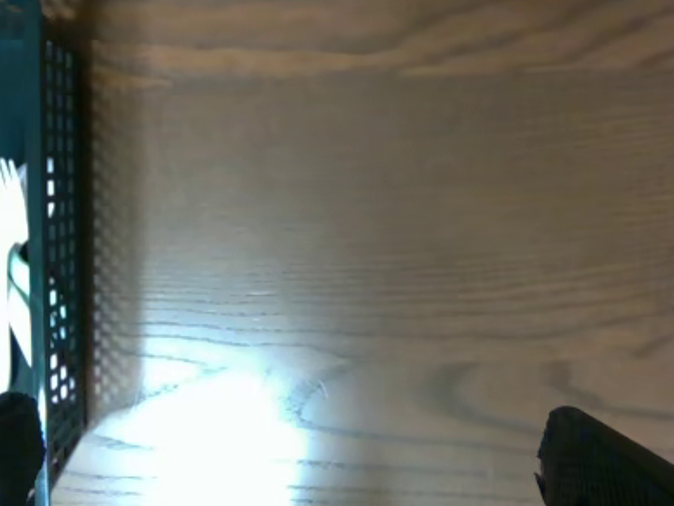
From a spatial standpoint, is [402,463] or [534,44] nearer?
[534,44]

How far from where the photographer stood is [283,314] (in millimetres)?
360

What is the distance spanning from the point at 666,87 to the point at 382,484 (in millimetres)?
304

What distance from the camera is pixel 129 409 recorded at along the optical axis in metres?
0.364

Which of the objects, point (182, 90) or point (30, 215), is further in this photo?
point (182, 90)

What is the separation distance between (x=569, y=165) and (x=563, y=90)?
45 millimetres

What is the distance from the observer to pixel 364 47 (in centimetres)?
33.9

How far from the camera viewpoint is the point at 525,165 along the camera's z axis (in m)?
0.354

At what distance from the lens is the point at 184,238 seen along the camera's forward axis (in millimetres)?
350

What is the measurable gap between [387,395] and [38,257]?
0.743 feet

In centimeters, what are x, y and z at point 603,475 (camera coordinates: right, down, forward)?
(3.6, 3.1, 8.1)

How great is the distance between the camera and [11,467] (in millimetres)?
85

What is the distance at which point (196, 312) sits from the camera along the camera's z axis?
0.357 m

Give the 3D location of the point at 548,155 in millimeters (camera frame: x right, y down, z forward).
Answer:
(128, -60, 354)

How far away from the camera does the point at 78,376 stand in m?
0.343

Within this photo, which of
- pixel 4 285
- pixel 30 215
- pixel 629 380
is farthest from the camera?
pixel 629 380

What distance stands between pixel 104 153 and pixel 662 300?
14.23 inches

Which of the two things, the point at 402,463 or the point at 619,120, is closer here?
the point at 619,120

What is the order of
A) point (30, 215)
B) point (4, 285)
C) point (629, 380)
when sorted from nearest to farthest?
point (30, 215) < point (4, 285) < point (629, 380)

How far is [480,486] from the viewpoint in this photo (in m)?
0.382

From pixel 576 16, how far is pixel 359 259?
193mm

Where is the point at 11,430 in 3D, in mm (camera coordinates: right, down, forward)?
(-52, 28, 85)

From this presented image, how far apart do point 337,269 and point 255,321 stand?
62mm
